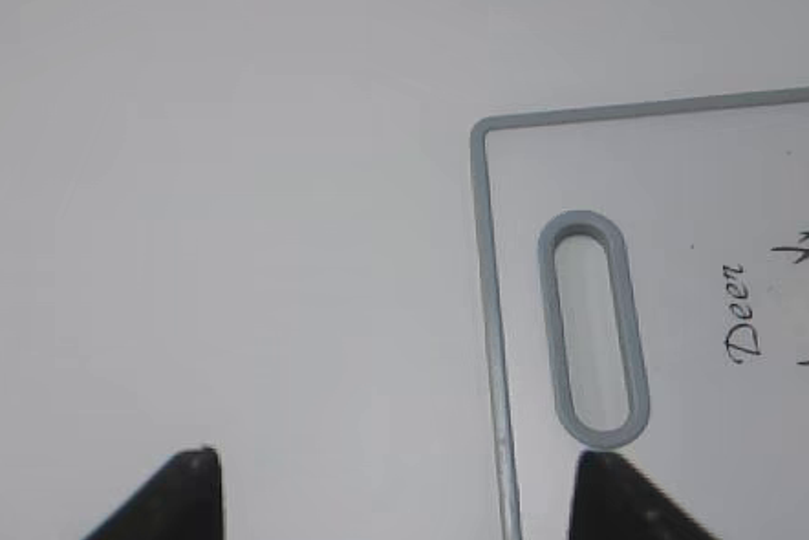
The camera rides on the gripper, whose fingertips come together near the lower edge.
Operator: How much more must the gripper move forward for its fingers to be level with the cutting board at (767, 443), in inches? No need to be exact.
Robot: 9 inches
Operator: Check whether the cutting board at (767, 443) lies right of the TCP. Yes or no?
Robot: Yes
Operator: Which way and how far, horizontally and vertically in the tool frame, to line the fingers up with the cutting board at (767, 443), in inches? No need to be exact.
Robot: Right 6 inches / down 5 inches
